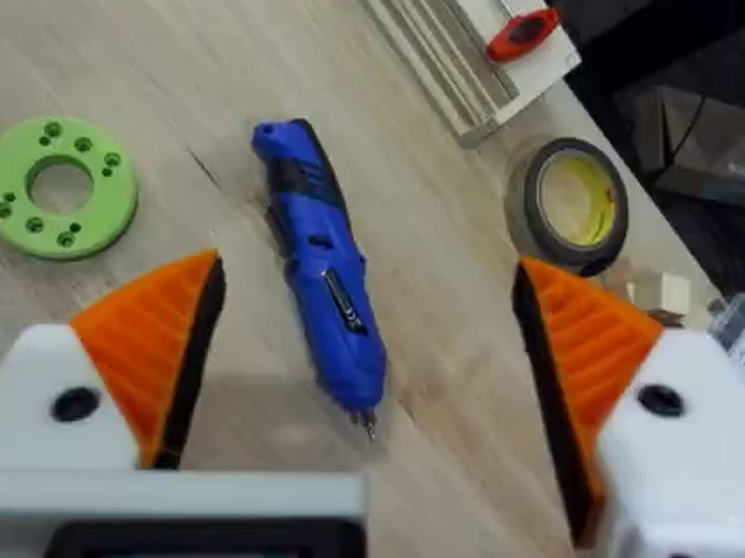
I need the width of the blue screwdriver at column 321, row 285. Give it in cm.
5.3 centimeters

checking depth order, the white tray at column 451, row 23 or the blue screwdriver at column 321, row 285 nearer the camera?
the blue screwdriver

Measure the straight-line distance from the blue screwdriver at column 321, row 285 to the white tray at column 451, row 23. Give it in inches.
9.0 inches

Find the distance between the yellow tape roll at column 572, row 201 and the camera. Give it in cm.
54.7 centimeters

